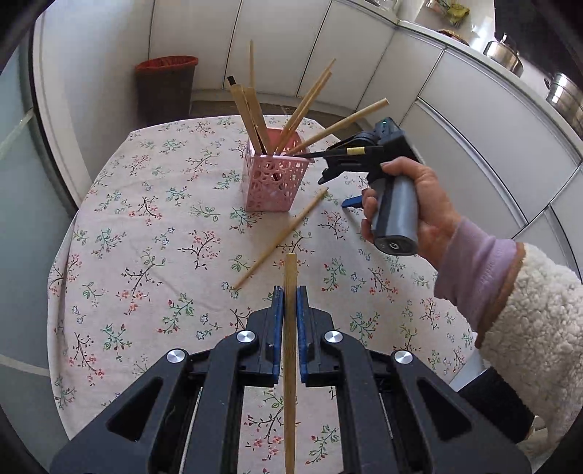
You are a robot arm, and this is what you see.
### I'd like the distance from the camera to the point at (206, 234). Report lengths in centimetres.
~27.9 cm

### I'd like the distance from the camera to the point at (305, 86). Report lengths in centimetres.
~103.2 cm

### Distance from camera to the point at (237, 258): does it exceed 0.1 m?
yes

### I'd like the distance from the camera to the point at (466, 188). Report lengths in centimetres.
~64.8 cm

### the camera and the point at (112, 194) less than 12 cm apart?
no

